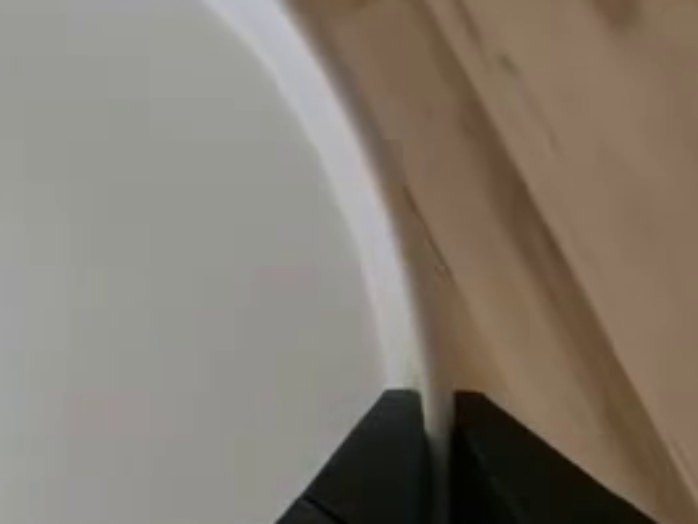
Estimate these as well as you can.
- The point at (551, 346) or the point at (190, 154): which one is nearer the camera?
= point at (190, 154)
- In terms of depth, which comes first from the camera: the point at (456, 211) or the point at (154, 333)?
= point at (154, 333)
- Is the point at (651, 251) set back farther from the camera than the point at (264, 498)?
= Yep
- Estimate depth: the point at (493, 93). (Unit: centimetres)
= 35.6
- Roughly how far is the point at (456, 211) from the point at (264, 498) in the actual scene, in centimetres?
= 24.6
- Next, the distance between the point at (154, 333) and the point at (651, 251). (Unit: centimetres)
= 24.3
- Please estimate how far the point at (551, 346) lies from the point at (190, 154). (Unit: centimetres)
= 24.1
